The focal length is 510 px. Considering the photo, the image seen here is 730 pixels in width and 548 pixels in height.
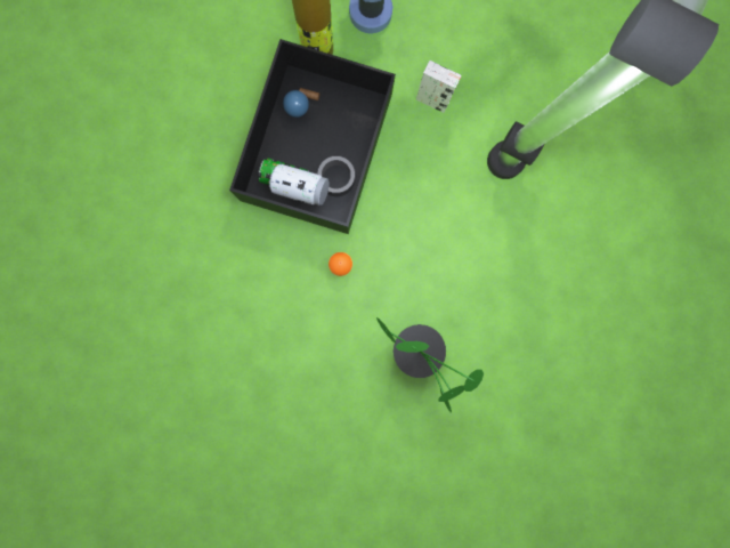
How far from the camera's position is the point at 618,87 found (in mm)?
688

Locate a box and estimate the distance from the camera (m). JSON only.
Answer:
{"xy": [437, 86], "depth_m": 1.252}

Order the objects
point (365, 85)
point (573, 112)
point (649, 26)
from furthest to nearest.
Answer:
point (365, 85) → point (573, 112) → point (649, 26)

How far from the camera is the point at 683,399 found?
1328 millimetres

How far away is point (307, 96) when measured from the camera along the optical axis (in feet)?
4.432

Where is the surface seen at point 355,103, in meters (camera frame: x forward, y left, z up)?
(1.368, 0.026, 0.460)

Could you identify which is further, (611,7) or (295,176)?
(611,7)

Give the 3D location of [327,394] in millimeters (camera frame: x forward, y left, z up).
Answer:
(1308, 96, -311)

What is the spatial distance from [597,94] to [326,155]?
0.761 meters

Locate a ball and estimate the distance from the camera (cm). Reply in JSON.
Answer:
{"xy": [295, 103], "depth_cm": 129.9}

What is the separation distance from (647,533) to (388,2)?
5.058ft

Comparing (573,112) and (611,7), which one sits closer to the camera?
(573,112)

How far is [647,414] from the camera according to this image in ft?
4.337

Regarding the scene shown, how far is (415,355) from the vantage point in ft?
3.960

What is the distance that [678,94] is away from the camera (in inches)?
54.88

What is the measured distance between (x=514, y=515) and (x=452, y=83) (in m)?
1.090

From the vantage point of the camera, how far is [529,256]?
4.424ft

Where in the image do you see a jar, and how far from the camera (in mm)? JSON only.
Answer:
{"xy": [299, 185], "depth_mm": 1202}

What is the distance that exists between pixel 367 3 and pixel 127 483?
4.465 feet

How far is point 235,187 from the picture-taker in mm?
1243
